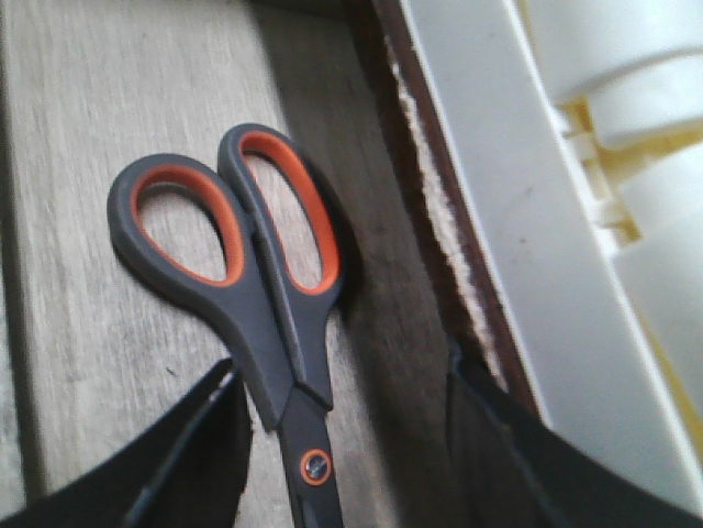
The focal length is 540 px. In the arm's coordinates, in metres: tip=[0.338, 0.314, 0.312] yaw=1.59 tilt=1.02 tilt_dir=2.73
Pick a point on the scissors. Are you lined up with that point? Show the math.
Scissors: pixel (269, 318)
Spot straight below the gripper: (248, 446)
Error right in the picture ≈ 0.000 m
Error up in the picture ≈ 0.037 m
Picture right, in the arm's axes = (cos(yaw), sin(yaw)) = (cos(1.59), sin(1.59)) = (-0.019, 1.000)
Picture up, in the arm's axes = (-sin(yaw), cos(yaw)) = (-1.000, -0.019)
Move = error right * picture right + error up * picture up = 0.000 * (-0.019, 1.000) + 0.037 * (-1.000, -0.019) = (-0.037, -0.001) m
Goal = tip + move = (0.338, 0.314) + (-0.037, -0.001) = (0.301, 0.313) m
Length of the move = sqrt((-0.037)^2 + (-0.001)^2) = 0.037 m
Lined up (within 0.02 m)? 0.037 >= 0.02, so no
